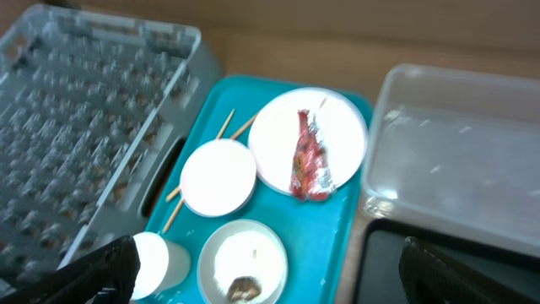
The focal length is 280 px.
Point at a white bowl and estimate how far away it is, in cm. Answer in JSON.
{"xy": [218, 176], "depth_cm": 42.4}
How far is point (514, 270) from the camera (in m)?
0.325
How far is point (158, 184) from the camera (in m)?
0.464
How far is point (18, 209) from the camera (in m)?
0.497
